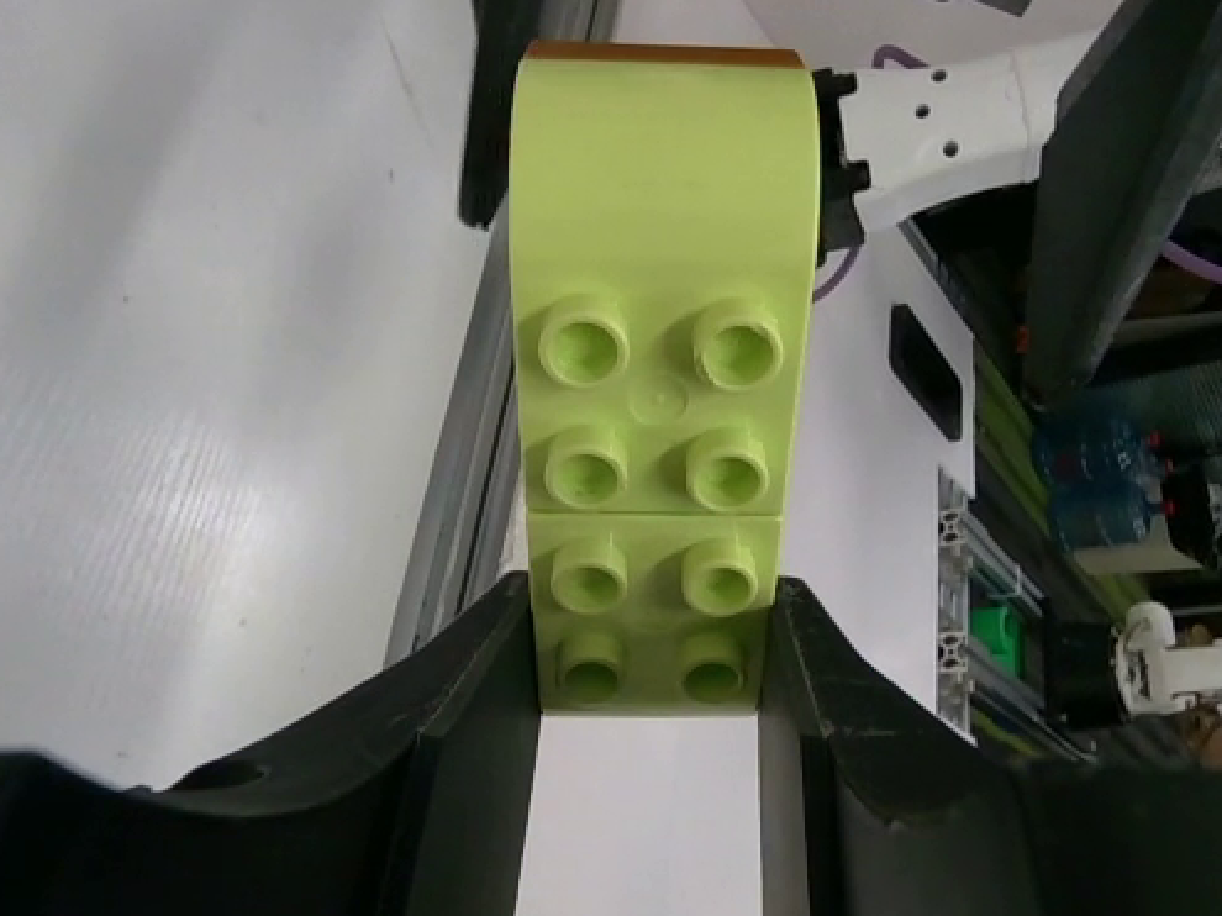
The green brick located at <662, 161> has a width of 3.2 cm.
The green brick located at <662, 161> lies at roughly 10.0 cm from the camera.
The longest measurement of the green brick located at <662, 161> is around 8.4 cm.
